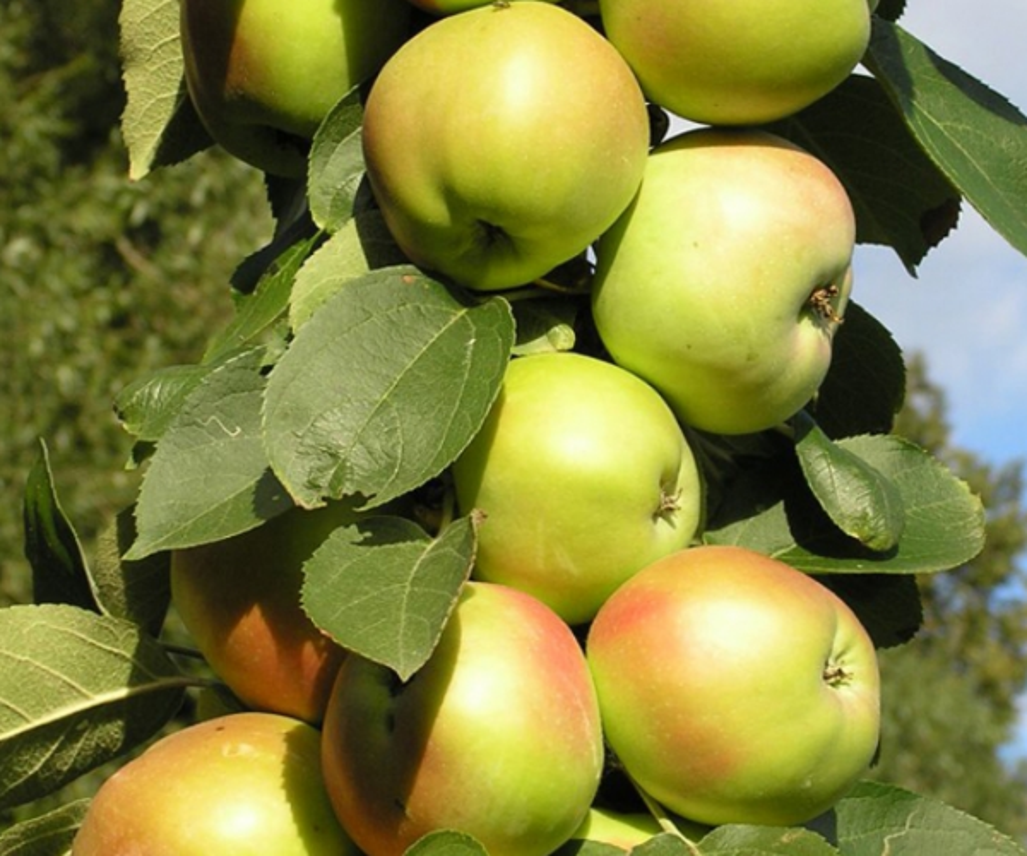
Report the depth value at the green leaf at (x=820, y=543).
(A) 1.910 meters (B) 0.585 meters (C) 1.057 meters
B
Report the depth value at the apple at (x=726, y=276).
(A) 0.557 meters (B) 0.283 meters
A
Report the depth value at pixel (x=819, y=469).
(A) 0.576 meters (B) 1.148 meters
A
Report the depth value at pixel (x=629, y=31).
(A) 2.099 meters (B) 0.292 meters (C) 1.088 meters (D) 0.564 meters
D
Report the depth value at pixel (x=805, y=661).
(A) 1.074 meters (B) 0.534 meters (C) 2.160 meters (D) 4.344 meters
B
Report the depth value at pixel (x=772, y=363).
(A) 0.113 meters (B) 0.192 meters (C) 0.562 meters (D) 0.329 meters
C
